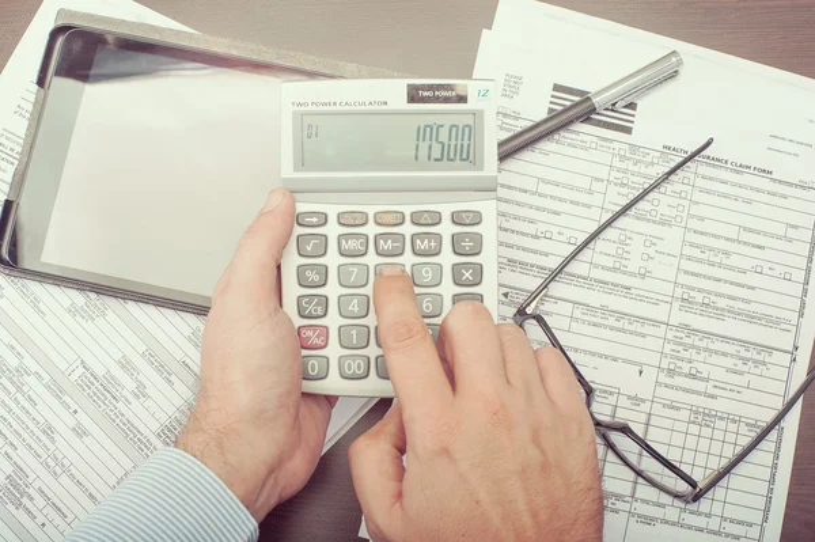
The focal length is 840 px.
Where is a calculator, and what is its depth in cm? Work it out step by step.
Pixel: (383, 212)
Endpoints: (337, 394), (416, 82)
Size in pixels = sqrt((416 - 337)^2 + (394 - 82)^2) = 322 px
True size: about 15.6 cm
Depth = focal length * true size / size in pixels = 840 * 15.6 / 322 = 40.7 cm
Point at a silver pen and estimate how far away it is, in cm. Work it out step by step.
Pixel: (595, 102)
Endpoints: (499, 151), (681, 60)
Size in pixels = sqrt((681 - 499)^2 + (151 - 60)^2) = 203 px
True size: about 11.3 cm
Depth = focal length * true size / size in pixels = 840 * 11.3 / 203 = 46.8 cm
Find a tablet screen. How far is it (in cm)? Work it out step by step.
Pixel: (154, 169)
Endpoints: (31, 266), (279, 68)
Size in pixels = sqrt((279 - 31)^2 + (266 - 68)^2) = 317 px
True size: about 17.3 cm
Depth = focal length * true size / size in pixels = 840 * 17.3 / 317 = 45.8 cm
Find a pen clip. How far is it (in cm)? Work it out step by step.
Pixel: (641, 91)
Endpoints: (609, 107), (678, 69)
Size in pixels = sqrt((678 - 609)^2 + (107 - 69)^2) = 79 px
True size: about 4.5 cm
Depth = focal length * true size / size in pixels = 840 * 4.5 / 79 = 47.8 cm
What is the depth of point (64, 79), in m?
0.46
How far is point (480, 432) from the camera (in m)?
0.35
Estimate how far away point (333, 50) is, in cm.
48.0
